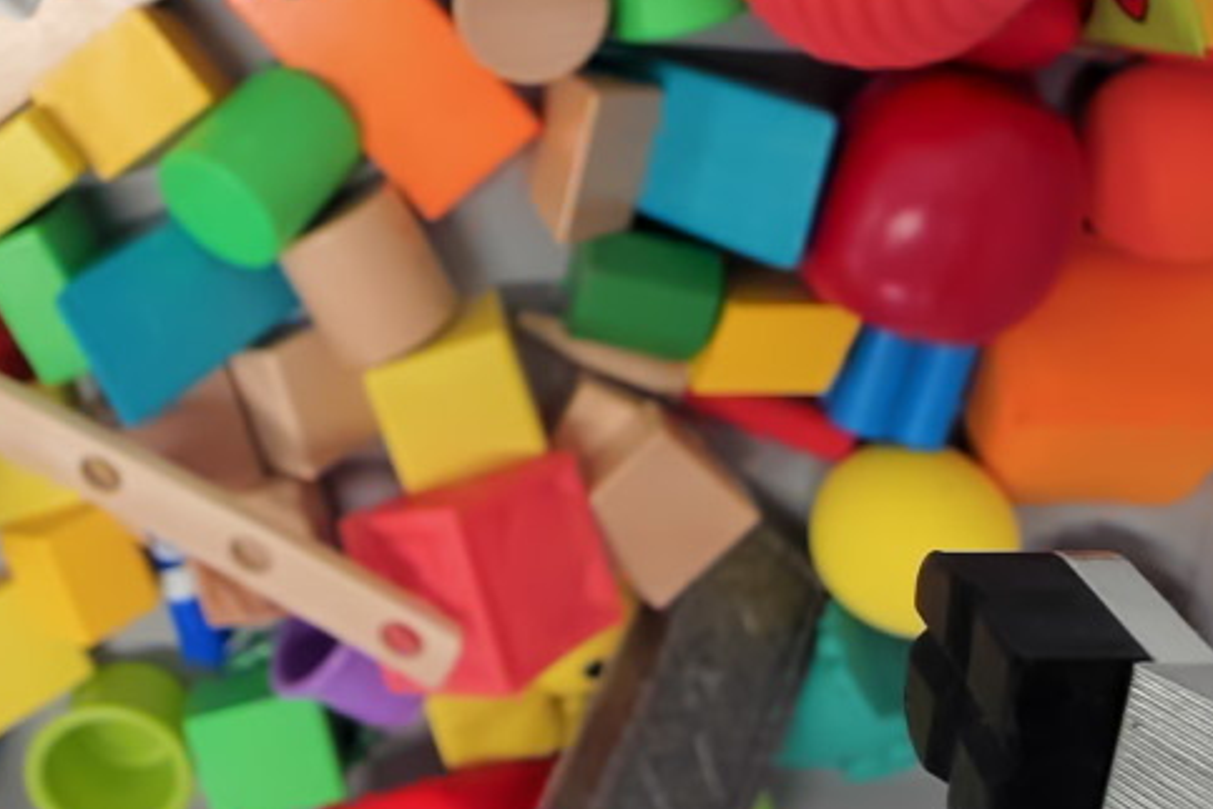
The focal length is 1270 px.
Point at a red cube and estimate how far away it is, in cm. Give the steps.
Position in the image: (506, 551)
Opposite edges: (454, 485), (521, 686)
Size in the image = sqrt((521 - 454)^2 + (686 - 485)^2) = 212 px
Physical size: about 5.8 cm
Depth = focal length * physical size / size in the image = 1270 * 5.8 / 212 = 34.7 cm
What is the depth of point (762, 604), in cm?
41.3
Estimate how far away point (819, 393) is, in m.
0.387
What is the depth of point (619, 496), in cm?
38.9
